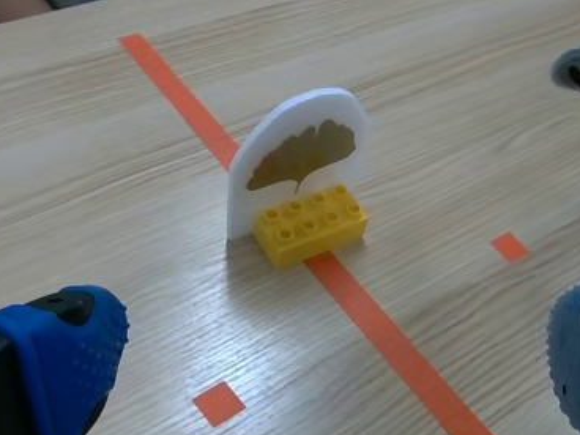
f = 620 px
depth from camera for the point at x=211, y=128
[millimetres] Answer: 461 mm
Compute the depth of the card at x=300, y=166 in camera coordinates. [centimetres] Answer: 36.5 cm
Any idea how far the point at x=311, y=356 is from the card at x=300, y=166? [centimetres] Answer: 11.0 cm
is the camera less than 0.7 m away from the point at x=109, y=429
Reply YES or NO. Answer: YES
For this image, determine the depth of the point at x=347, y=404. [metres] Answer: 0.318 m
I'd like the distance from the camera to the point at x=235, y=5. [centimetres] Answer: 57.9 cm
